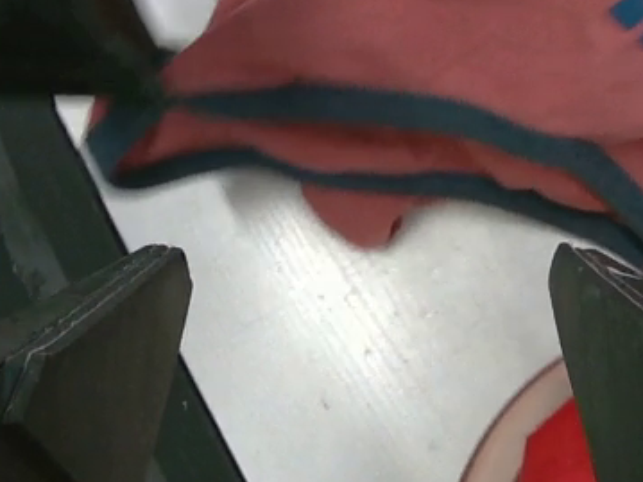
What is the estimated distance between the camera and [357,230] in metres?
0.342

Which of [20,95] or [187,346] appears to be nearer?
[20,95]

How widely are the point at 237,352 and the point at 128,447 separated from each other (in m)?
0.255

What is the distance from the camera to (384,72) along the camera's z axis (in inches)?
10.38

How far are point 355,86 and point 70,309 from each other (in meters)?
0.180

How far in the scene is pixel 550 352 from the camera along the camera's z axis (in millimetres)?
331

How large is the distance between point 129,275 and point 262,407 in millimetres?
258

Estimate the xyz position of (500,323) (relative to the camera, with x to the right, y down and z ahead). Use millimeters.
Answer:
(86, 39, 338)

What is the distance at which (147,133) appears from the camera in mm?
289

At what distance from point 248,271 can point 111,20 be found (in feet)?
0.598

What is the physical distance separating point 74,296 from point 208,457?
0.285 m

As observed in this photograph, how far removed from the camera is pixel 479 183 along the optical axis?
12.02 inches

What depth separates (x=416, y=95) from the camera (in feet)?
0.875

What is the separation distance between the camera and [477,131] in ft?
0.893

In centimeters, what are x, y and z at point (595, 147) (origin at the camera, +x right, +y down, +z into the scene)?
(11.1, -3.7, 27.6)

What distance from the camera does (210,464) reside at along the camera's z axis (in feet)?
1.248

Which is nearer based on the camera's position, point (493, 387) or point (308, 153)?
point (308, 153)

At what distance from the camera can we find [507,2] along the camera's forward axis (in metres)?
0.256

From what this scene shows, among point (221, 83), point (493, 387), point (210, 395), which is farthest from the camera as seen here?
point (210, 395)

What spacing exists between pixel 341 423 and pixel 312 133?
0.150 m

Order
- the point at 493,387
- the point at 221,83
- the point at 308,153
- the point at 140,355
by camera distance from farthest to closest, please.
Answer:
the point at 493,387 > the point at 308,153 > the point at 221,83 > the point at 140,355

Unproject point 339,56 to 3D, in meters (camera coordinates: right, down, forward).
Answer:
(0.007, -0.070, 0.262)

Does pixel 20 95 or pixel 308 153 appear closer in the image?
pixel 20 95
